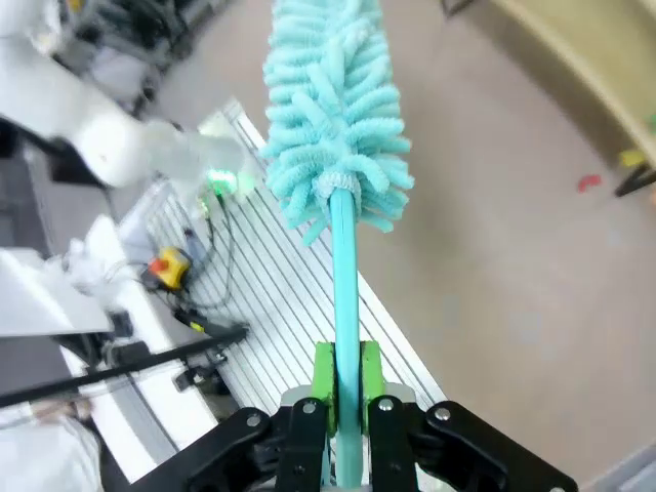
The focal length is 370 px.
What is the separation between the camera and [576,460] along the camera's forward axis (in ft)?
1.43

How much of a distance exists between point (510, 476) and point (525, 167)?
19.98 inches

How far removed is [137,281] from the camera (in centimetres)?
86.9

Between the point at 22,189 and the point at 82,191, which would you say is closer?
the point at 82,191

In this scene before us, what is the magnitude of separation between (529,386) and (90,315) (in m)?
0.90

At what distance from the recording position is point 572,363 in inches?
17.74

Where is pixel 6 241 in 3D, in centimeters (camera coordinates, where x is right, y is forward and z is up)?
(-291.5, 247.2, 11.8)

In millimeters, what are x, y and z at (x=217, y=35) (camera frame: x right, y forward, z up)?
(-242, 703, 489)

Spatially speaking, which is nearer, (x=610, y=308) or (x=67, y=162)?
(x=610, y=308)

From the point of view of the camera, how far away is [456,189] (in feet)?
1.71

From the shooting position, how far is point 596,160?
43.0cm

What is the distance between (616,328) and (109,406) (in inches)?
52.01

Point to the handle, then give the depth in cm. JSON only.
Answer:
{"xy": [344, 297], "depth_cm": 13.7}

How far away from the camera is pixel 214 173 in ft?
2.54

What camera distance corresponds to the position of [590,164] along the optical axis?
1.421 feet

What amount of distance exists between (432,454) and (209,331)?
804 mm

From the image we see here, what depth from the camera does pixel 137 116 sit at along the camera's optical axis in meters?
2.02

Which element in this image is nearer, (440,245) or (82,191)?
(440,245)
